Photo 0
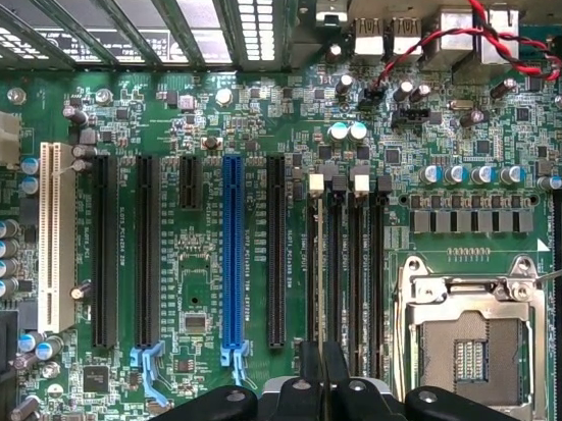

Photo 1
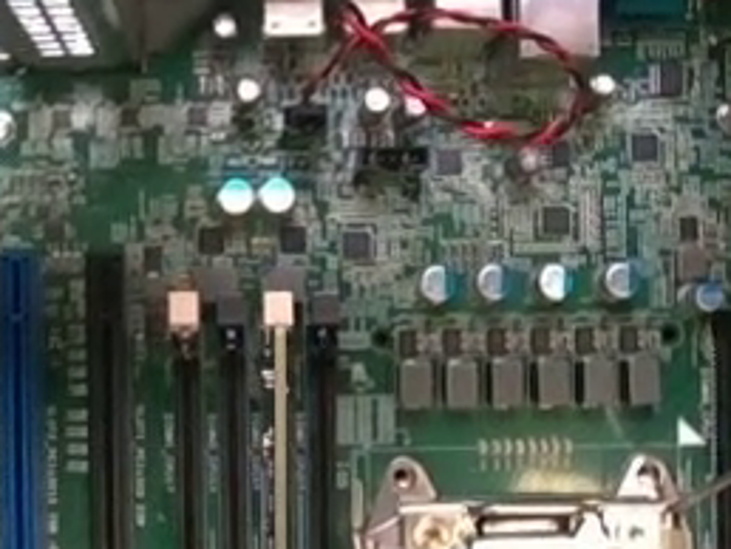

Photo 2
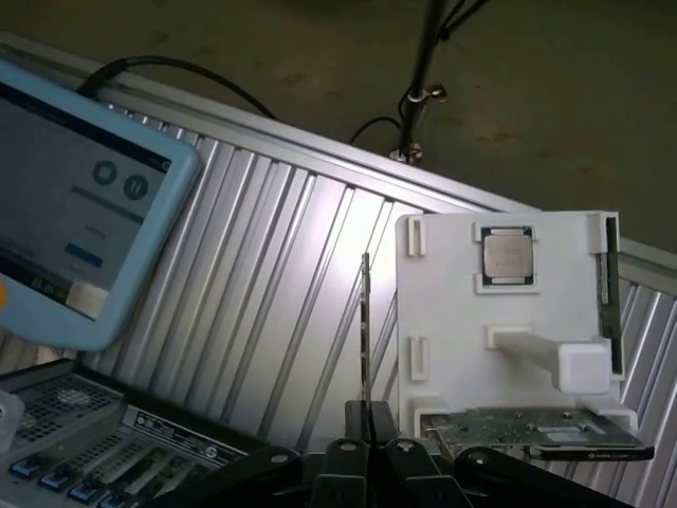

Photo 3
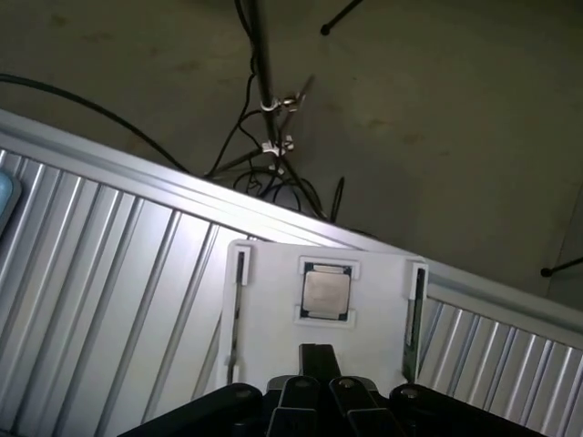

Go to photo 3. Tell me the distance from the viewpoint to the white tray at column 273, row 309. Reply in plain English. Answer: Its depth is about 0.35m.
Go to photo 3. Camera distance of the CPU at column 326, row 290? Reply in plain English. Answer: Close to 0.34m.
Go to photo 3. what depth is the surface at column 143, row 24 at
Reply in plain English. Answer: Somewhere near 1.22m.
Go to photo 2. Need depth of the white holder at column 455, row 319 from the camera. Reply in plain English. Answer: It's roughly 0.38m from the lens.
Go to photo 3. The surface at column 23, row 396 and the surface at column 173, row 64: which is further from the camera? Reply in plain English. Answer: The surface at column 173, row 64, I'd say.
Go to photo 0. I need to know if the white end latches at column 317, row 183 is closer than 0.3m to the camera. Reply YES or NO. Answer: YES
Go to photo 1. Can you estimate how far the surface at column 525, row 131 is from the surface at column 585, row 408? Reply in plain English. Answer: It's about 0.07m.
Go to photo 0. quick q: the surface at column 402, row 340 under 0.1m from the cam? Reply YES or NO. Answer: NO
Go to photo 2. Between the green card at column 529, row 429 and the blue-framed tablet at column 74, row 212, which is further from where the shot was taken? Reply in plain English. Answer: The blue-framed tablet is further.
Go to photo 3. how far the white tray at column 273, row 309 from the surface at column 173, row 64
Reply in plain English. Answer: About 1.14m apart.
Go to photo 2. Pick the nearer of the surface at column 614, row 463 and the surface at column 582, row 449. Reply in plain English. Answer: The surface at column 582, row 449, it seems.
